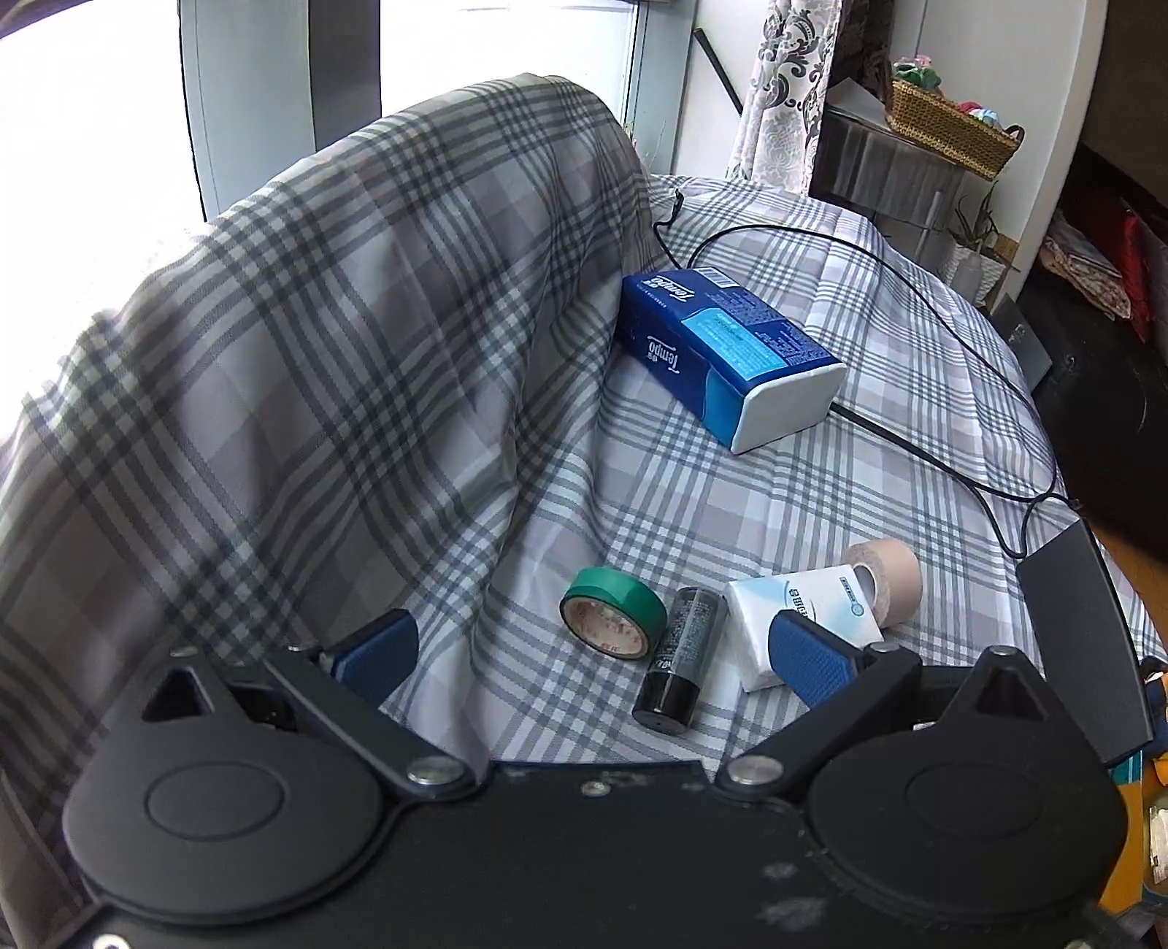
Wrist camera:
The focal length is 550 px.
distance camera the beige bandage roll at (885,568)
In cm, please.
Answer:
24.9 centimeters
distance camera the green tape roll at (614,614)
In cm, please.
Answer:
23.9 centimeters
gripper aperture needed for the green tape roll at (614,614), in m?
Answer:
0.046 meters
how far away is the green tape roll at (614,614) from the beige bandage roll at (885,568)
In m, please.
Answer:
0.140 meters
